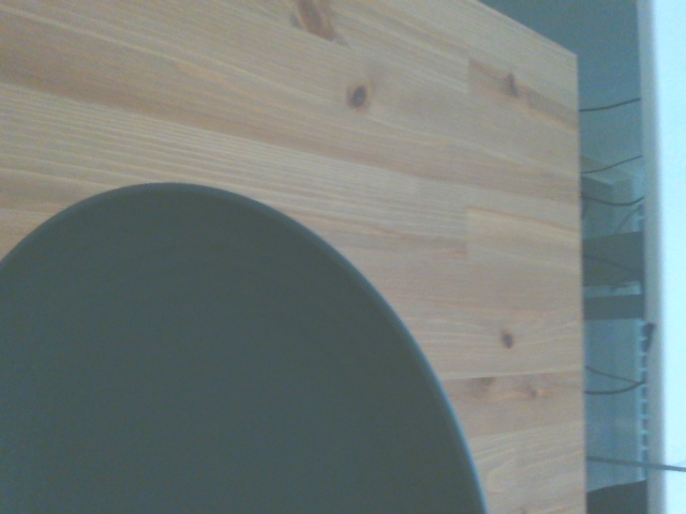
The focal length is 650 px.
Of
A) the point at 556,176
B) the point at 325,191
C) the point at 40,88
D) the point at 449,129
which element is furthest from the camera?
the point at 556,176

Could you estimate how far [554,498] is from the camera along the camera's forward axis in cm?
57.4

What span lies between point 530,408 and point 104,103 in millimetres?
419

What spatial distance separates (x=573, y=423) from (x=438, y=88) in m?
0.33

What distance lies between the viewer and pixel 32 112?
0.31 meters

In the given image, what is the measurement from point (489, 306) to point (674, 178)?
1.251 ft

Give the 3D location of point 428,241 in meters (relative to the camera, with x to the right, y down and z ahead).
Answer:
(0.067, -0.018, 0.493)

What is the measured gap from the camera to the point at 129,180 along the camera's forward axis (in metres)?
0.34

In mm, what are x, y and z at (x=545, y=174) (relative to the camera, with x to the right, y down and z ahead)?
(193, -86, 613)

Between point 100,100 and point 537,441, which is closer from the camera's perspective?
point 100,100

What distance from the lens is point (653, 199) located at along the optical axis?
0.75 meters

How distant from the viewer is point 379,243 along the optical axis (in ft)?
1.50

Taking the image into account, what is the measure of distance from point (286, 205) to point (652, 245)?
0.52m

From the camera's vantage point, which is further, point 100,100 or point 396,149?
point 396,149

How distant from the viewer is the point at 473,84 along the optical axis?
54.9 cm

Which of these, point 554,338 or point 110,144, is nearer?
point 110,144

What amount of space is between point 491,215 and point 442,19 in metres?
0.17

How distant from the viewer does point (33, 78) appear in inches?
12.20

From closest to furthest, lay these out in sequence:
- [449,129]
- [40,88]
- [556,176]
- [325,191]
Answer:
[40,88] < [325,191] < [449,129] < [556,176]

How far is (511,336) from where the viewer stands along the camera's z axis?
1.821 feet

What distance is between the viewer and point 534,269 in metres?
0.59

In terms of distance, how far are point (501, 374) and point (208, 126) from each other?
31.7 centimetres

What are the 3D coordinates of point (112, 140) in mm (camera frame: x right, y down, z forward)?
(-116, -63, 332)
